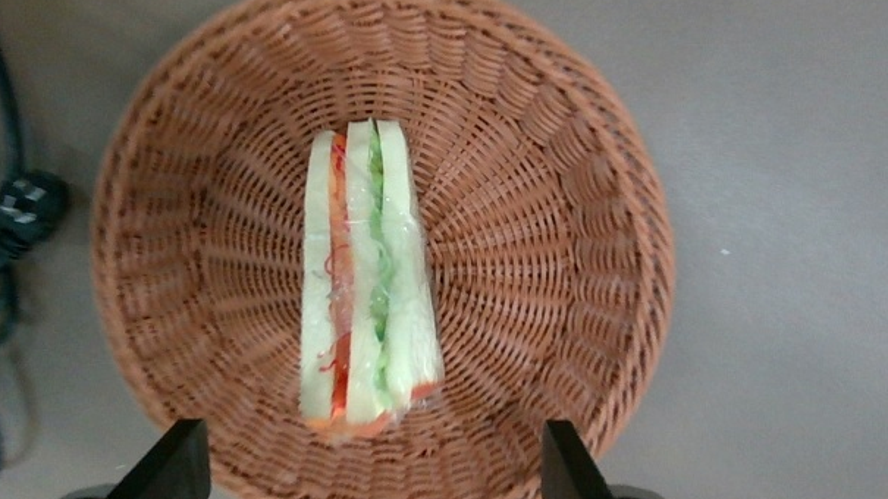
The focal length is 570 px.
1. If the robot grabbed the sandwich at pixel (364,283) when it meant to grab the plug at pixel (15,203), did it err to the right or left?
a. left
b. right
b
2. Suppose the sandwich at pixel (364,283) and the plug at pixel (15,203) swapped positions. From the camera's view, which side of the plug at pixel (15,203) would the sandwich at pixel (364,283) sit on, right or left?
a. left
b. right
a
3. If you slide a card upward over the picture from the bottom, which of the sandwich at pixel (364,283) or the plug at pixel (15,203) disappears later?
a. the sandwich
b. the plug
b
